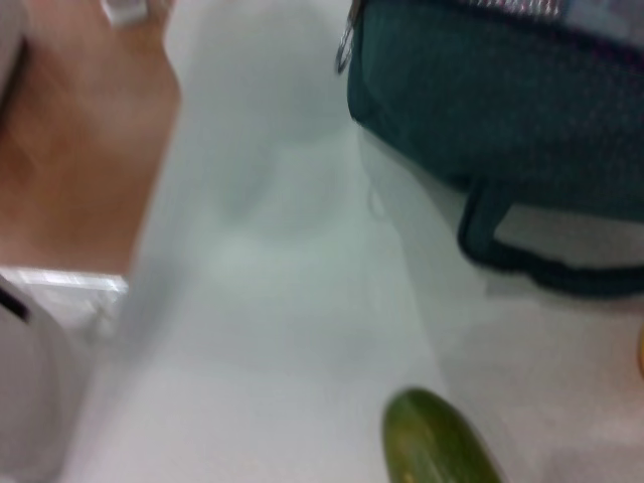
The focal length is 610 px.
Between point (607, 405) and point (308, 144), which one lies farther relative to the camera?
point (308, 144)

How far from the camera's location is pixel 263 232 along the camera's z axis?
0.30m

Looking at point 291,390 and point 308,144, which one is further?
point 308,144

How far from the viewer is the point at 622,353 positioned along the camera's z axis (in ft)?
0.89

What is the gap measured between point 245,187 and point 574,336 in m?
0.17

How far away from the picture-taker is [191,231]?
0.30 meters

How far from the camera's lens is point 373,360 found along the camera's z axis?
0.27 metres

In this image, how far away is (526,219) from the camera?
29.9cm

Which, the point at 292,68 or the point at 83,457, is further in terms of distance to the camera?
the point at 292,68

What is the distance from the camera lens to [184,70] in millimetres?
352

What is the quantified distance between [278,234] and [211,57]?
125 mm

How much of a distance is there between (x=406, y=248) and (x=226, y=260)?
0.285 feet

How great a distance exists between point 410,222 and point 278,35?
146mm

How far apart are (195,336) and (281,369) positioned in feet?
0.14

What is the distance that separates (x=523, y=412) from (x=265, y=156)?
0.578ft

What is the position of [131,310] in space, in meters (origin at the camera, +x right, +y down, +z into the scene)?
(-0.092, 0.031, 0.284)

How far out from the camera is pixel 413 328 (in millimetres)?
276

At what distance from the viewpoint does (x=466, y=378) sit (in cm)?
26.6

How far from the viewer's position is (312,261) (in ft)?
0.96

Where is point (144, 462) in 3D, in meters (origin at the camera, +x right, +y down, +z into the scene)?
(-0.076, 0.090, 0.254)

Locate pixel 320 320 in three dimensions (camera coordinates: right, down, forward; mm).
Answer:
(-4, 35, 279)
